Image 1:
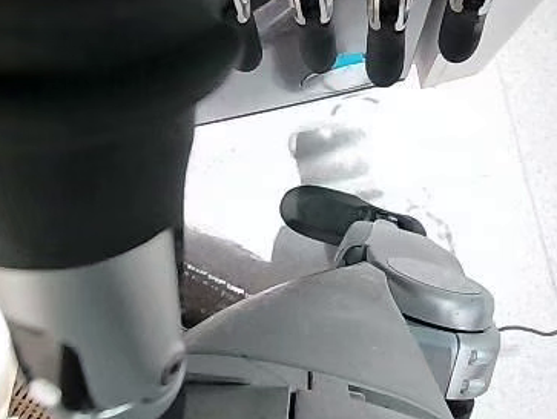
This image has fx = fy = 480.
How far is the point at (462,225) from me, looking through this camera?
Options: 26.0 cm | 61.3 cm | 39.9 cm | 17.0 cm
61.3 cm
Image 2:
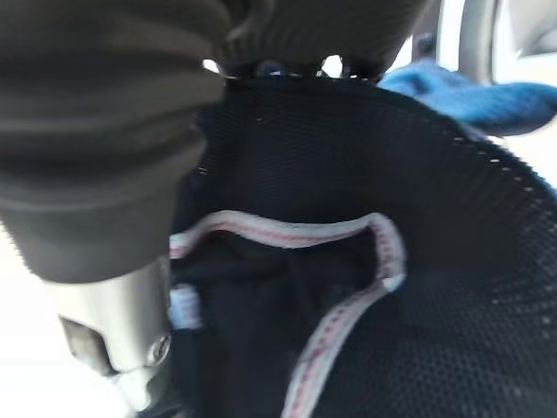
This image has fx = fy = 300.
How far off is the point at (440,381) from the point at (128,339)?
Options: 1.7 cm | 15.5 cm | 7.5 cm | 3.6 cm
7.5 cm
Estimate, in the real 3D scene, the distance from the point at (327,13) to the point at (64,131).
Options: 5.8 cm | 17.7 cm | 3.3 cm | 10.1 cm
5.8 cm
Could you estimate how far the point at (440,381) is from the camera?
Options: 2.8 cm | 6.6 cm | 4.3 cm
6.6 cm
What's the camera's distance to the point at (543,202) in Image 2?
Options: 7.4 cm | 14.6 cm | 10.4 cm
7.4 cm
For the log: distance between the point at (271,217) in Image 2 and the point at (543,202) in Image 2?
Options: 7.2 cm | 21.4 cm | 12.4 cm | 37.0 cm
7.2 cm
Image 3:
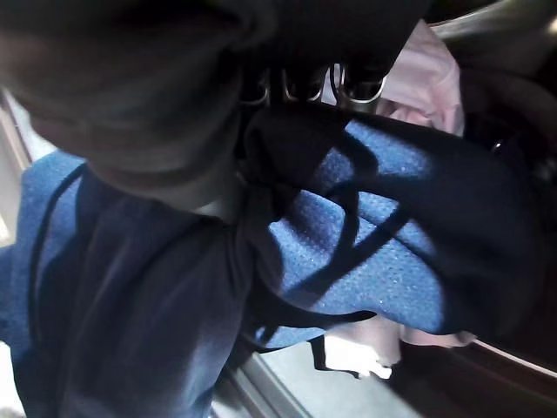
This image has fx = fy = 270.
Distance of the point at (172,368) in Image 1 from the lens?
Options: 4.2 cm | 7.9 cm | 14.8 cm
7.9 cm
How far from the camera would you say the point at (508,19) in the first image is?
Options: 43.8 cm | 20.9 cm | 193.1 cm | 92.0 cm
43.8 cm
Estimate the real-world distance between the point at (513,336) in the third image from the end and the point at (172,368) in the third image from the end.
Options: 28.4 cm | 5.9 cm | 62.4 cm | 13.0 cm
62.4 cm
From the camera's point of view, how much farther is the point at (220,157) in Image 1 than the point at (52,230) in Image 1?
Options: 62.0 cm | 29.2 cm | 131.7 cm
62.0 cm
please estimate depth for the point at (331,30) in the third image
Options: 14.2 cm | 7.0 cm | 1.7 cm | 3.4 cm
7.0 cm
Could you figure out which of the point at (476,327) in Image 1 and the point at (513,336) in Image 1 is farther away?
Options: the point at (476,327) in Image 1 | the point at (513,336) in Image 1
the point at (513,336) in Image 1
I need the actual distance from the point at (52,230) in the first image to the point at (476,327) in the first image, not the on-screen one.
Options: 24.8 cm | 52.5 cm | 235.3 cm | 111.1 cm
24.8 cm
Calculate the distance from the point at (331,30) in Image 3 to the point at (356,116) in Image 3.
2.4 cm
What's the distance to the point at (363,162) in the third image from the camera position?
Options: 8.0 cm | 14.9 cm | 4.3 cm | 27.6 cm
8.0 cm
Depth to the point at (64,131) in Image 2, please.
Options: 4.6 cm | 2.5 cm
4.6 cm
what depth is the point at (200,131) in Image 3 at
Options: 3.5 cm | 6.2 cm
6.2 cm
